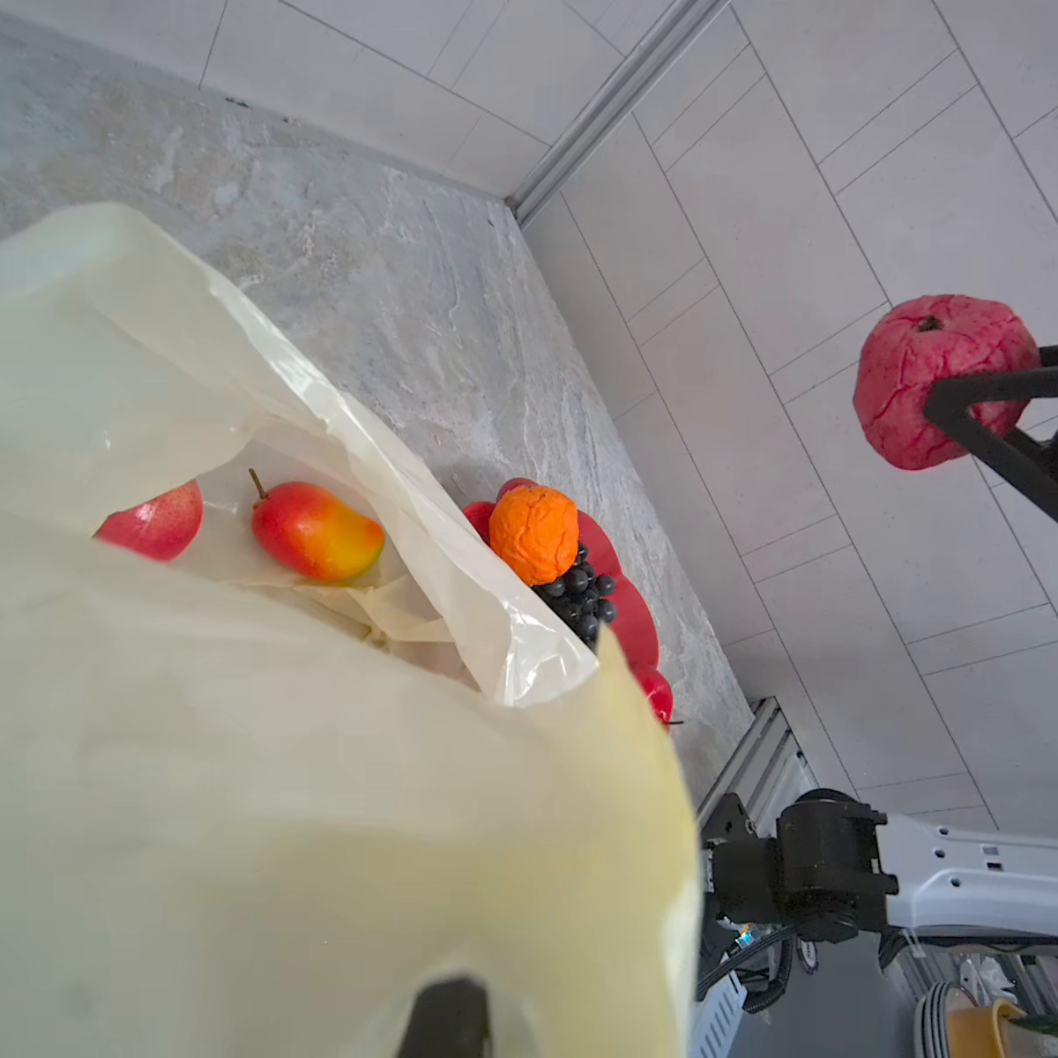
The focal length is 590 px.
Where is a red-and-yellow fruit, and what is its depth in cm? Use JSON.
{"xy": [315, 534], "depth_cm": 36.5}
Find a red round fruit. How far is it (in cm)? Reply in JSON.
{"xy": [174, 526], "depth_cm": 31.2}
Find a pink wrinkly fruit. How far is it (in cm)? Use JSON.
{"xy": [943, 336], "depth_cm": 26.6}
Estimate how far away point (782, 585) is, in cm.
75.6
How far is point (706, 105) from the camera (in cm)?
71.2
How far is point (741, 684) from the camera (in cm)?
81.1
